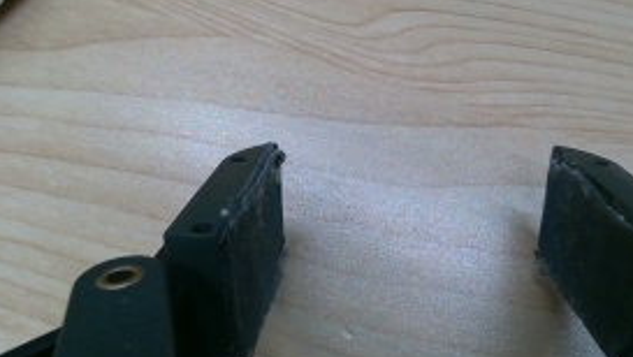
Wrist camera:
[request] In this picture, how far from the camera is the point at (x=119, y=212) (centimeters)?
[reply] approximately 11.7 centimeters
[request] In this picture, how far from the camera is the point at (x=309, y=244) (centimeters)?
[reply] approximately 10.9 centimeters
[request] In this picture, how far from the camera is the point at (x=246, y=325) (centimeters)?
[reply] approximately 7.1 centimeters
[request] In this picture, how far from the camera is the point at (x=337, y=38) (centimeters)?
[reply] approximately 13.6 centimeters
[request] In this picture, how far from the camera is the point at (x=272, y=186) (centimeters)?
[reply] approximately 8.3 centimeters
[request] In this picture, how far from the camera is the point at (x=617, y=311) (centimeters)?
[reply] approximately 7.0 centimeters
